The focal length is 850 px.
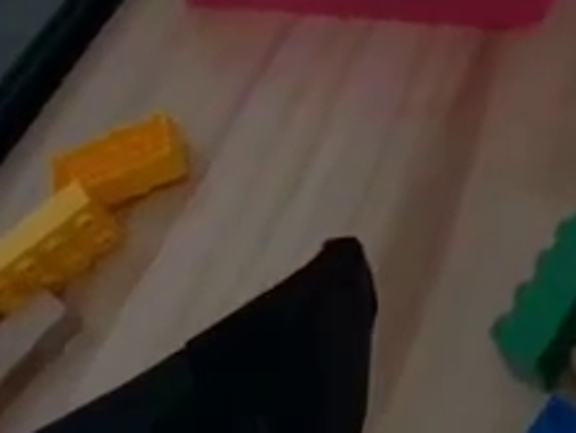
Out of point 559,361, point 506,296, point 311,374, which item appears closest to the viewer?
point 311,374

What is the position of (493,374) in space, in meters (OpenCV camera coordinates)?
(0.081, 0.063, 0.333)

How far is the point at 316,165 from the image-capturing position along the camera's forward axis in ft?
1.403

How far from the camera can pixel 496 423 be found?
322mm

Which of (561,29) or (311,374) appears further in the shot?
(561,29)

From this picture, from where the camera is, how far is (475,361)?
13.34 inches

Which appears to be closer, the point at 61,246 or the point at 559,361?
the point at 559,361

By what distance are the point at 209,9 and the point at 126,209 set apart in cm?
14.3

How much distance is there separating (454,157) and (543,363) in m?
0.126

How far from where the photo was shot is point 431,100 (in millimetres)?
421

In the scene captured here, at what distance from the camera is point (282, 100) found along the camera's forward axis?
462 mm

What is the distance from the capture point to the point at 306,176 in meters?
0.427

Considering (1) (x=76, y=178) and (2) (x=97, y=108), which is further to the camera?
(2) (x=97, y=108)

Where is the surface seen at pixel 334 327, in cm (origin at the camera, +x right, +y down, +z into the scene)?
(0.5, 1.1, 8.7)

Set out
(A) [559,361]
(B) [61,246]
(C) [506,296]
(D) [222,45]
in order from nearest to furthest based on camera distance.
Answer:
(A) [559,361], (C) [506,296], (B) [61,246], (D) [222,45]

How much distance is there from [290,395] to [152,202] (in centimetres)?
38.9

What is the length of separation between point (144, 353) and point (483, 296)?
15.6 cm

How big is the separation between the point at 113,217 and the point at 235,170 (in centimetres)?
6.6

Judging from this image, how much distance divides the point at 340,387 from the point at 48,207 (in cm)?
36.5

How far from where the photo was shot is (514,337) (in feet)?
0.996

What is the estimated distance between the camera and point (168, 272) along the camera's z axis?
42.9cm

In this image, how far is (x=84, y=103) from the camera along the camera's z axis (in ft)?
1.717

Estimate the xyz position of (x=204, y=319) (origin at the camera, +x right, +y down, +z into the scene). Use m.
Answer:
(-0.035, 0.046, 0.405)
